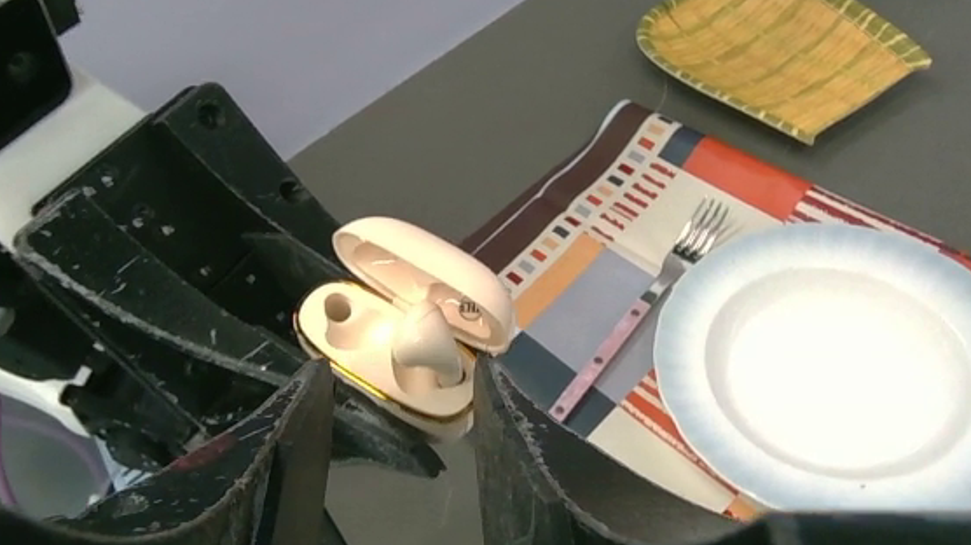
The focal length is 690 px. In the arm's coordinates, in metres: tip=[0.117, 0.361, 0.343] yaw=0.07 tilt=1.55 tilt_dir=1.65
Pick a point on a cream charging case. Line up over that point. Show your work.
Cream charging case: at (404, 264)
Going straight down, the gripper lands at: (427, 418)
Gap right in the picture ≈ -0.002 m
Gap up in the picture ≈ 0.035 m
Picture right, in the arm's axes = (cos(yaw), sin(yaw)) = (cos(0.07), sin(0.07)) = (0.998, 0.070)
Picture up, in the arm's axes = (-sin(yaw), cos(yaw)) = (-0.070, 0.998)
Move = gap right × picture right + gap up × picture up = -0.002 × (0.998, 0.070) + 0.035 × (-0.070, 0.998) = (-0.004, 0.035) m
Goal = tip + move = (0.117, 0.361) + (-0.004, 0.035) = (0.113, 0.396) m
Length of the move = √((-0.004)² + 0.035²) = 0.035 m
Already lined up (within 0.02 m)? 0.035 ≥ 0.02, so no
